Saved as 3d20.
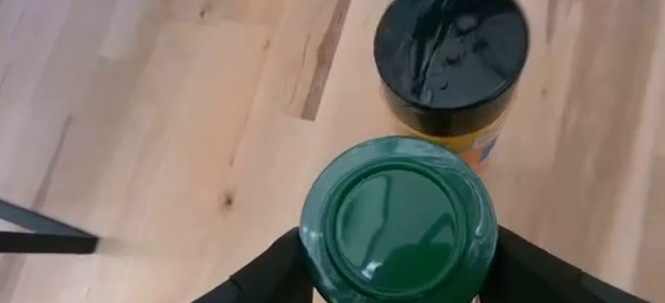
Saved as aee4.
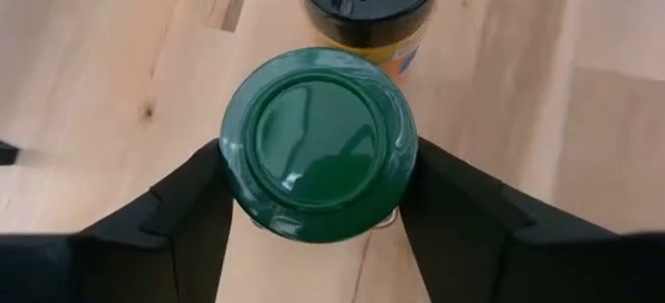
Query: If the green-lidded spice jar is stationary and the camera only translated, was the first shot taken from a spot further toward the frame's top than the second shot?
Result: yes
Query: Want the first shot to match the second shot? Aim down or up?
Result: down
